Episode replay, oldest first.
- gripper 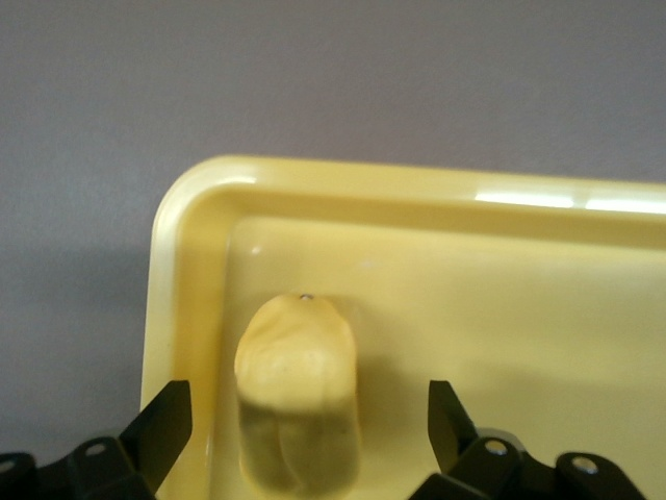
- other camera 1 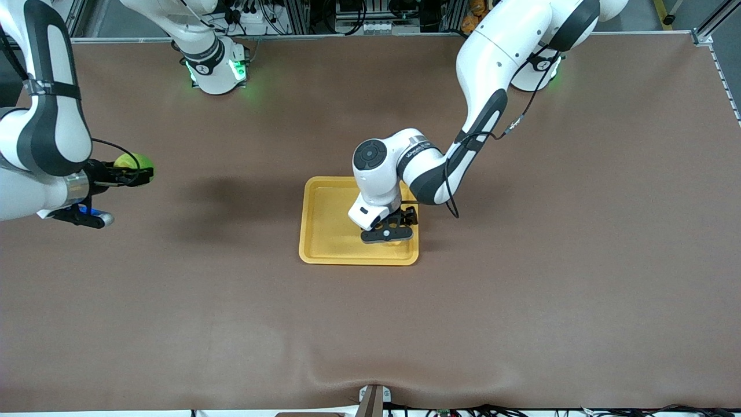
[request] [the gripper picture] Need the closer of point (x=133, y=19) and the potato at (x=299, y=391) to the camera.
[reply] potato at (x=299, y=391)
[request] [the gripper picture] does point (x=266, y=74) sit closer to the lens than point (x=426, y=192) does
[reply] nope
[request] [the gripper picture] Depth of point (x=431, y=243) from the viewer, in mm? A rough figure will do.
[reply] 194
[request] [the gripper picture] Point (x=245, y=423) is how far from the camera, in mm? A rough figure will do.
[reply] 170
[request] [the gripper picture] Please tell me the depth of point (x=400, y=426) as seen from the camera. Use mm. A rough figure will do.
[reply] 197
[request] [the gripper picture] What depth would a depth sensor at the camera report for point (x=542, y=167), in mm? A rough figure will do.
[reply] 188
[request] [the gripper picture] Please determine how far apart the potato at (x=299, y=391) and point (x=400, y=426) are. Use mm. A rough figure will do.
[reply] 63
